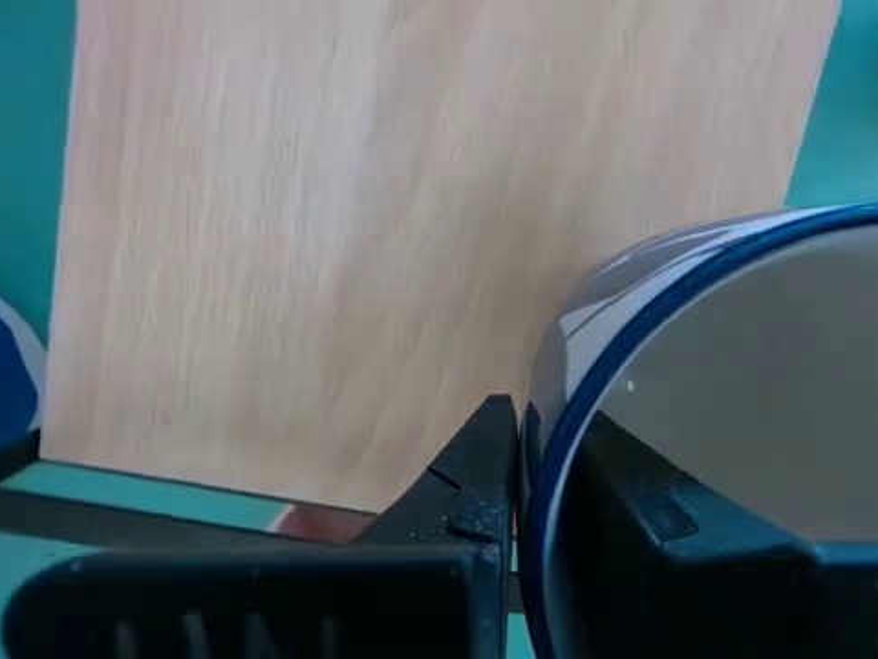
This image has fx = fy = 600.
what in-plane offset gets the end effector aligned with the blue-patterned mug located at (829,348) in the wrist cam view
Tell me briefly. Adjust 52 mm right and 14 mm up.
How much more forward travel do the fingers need to be level with the blue-patterned mug located at (829,348)? Tell me briefly. 5 mm in the pointing direction.
